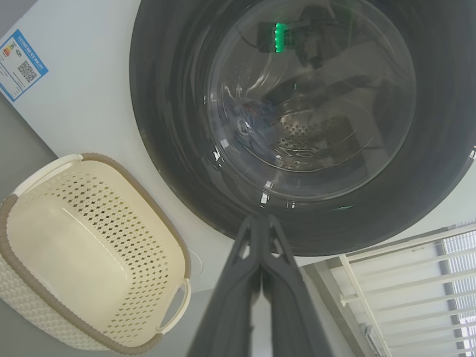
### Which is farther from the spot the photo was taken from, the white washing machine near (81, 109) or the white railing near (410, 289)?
white railing

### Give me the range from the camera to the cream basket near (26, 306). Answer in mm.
304

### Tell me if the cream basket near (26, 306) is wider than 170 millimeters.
yes

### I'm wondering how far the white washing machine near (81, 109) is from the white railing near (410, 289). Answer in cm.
181.3

